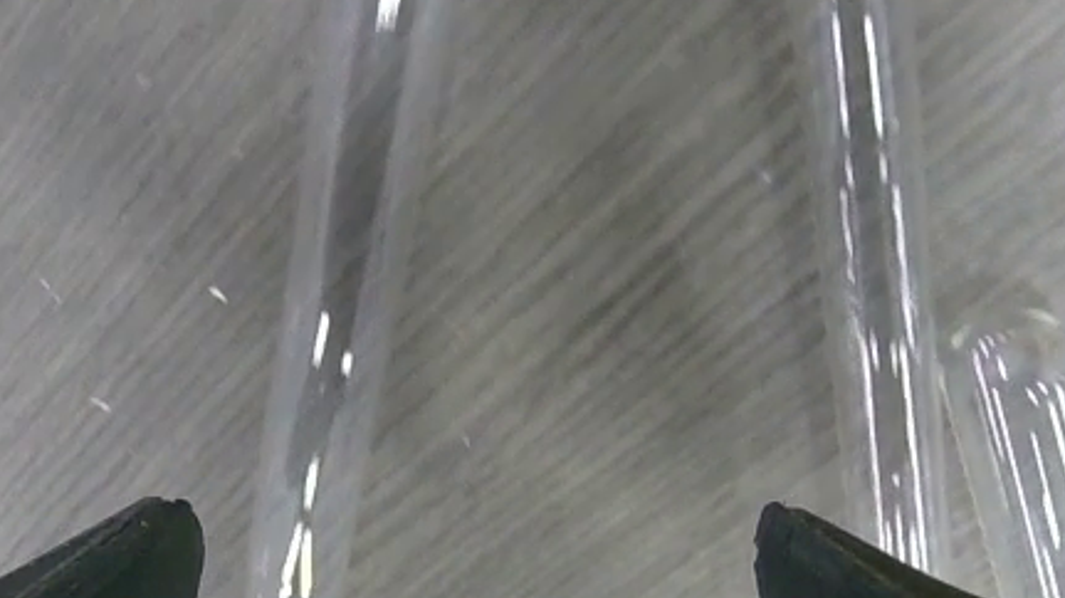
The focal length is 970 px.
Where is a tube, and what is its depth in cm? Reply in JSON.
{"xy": [381, 70], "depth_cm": 14.7}
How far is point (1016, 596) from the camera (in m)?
0.164
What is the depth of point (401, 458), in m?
0.174
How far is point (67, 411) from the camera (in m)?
0.183
